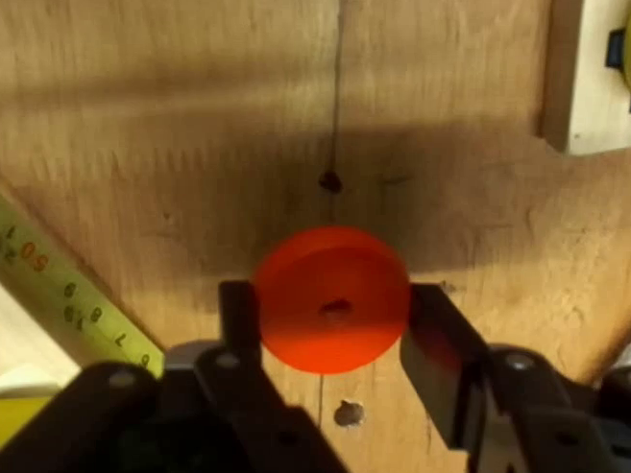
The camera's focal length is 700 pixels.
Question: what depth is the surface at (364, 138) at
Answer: The depth is 16.7 centimeters.

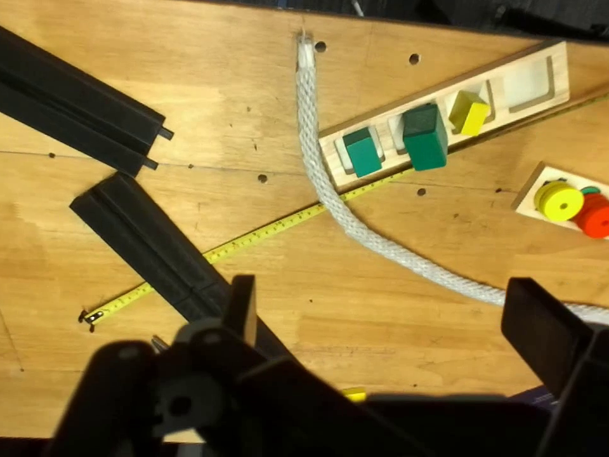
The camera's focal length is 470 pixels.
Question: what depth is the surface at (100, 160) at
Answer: The depth is 41.7 centimeters.

